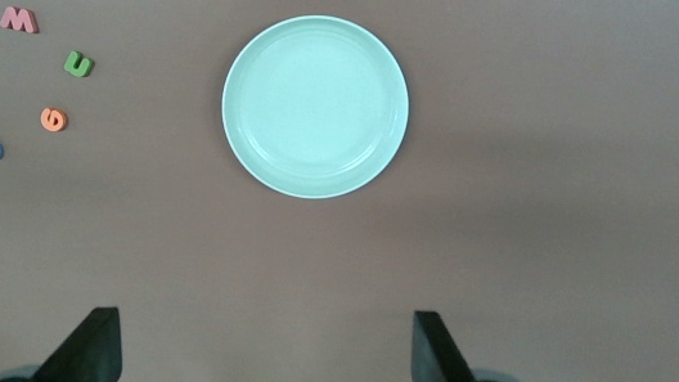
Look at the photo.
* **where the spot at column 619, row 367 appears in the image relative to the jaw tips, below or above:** Below.
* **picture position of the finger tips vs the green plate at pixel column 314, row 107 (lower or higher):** Lower.
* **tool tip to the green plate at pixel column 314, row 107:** 400 mm.
